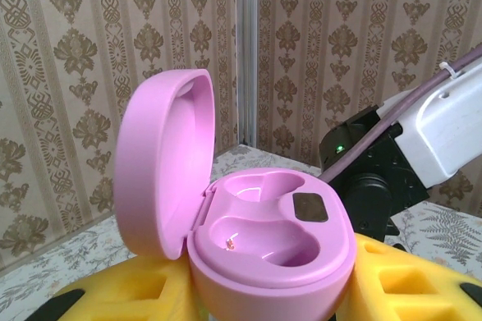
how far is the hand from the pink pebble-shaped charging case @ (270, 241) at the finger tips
0.7 in
